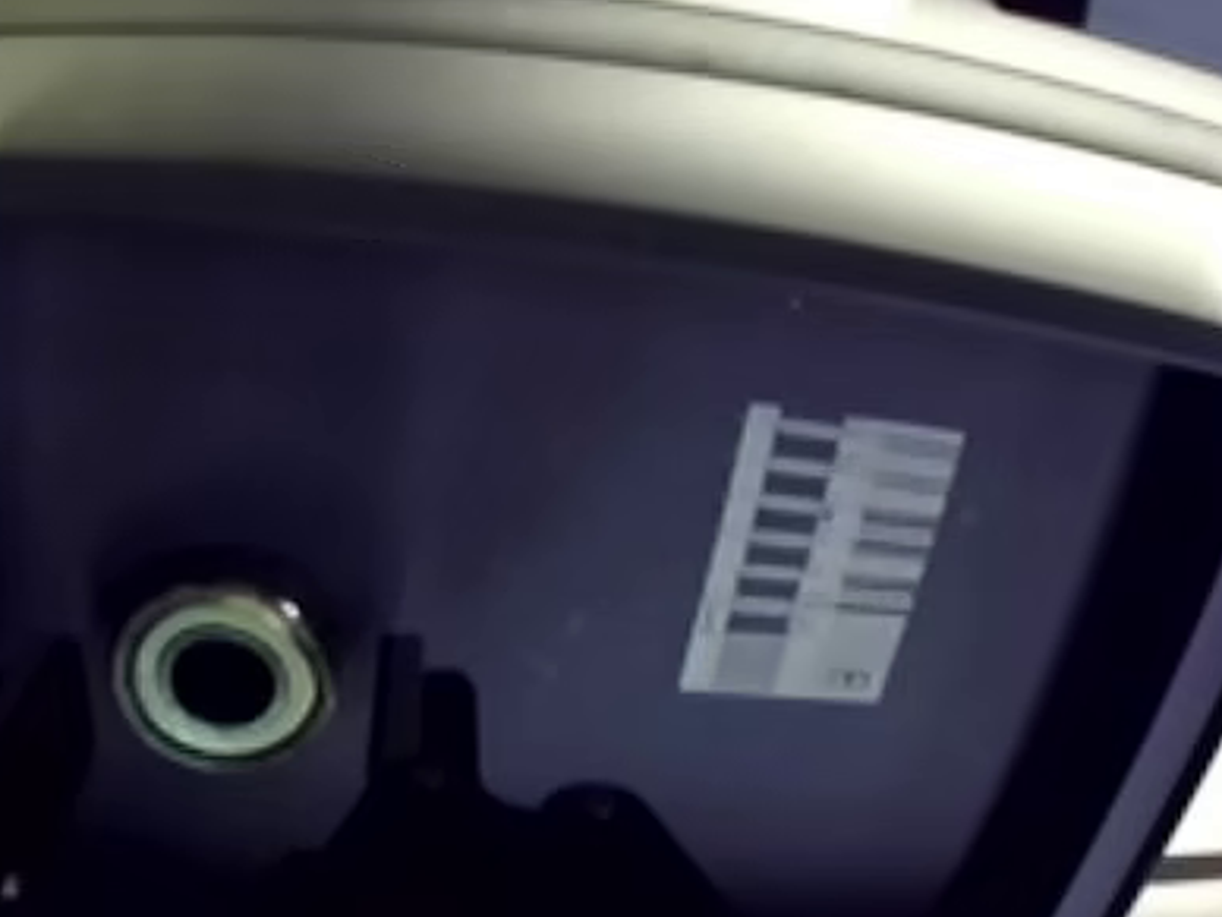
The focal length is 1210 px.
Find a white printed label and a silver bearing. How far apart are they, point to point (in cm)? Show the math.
White printed label: pixel (836, 505), depth ≈ 17.7 cm
Silver bearing: pixel (218, 660), depth ≈ 17.8 cm
Difference in the image plane ≈ 9.6 cm
Depth difference = 17.8 − 17.7 = 0.1 cm
Total distance = √(difference in the image plane² + depth difference²) = √(9.6² + 0.1²) = 9.6 cm
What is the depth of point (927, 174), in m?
0.158
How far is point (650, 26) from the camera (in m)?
0.153
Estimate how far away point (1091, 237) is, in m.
0.162
